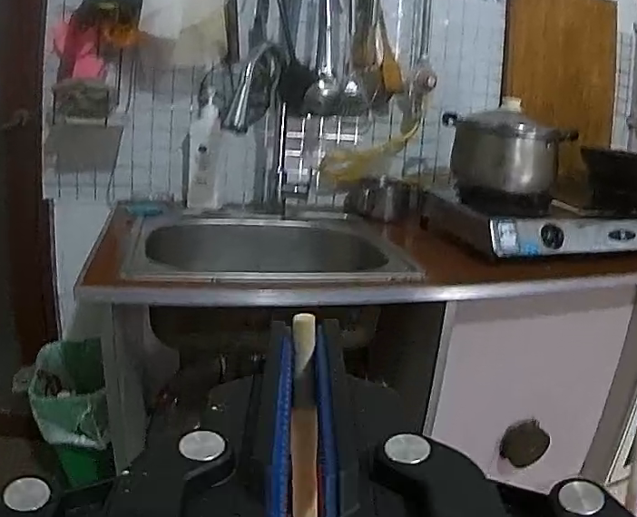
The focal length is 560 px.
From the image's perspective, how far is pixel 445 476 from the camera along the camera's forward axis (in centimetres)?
7.4

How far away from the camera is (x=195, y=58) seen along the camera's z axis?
3.820 ft

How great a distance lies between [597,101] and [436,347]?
1.058 metres

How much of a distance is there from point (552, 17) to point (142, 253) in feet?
4.258

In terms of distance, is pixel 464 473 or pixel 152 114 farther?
pixel 152 114

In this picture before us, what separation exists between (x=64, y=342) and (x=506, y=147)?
3.677ft

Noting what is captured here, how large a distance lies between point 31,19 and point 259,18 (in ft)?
1.874

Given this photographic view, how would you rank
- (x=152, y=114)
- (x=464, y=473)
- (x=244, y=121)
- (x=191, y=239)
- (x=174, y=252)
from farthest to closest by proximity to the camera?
(x=152, y=114)
(x=244, y=121)
(x=191, y=239)
(x=174, y=252)
(x=464, y=473)

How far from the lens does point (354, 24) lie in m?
1.277

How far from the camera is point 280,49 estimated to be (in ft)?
3.828

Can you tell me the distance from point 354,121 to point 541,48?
617 mm

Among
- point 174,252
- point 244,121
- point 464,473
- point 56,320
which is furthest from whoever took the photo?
point 56,320

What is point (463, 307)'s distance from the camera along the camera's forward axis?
3.231 feet

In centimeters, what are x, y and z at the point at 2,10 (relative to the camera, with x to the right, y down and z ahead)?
(-78.2, -59.5, 112.3)

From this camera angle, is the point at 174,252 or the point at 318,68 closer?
the point at 174,252

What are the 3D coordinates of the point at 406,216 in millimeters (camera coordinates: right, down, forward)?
(215, -102, 1366)

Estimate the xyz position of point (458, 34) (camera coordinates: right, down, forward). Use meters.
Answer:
(0.382, -0.595, 1.388)

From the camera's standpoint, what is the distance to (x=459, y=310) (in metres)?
0.983

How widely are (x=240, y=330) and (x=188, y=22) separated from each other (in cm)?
65.3

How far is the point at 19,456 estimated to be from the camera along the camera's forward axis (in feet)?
4.553

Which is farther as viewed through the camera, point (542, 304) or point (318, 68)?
point (318, 68)

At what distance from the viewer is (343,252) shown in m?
1.086

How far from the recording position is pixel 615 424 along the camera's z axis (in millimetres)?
1238
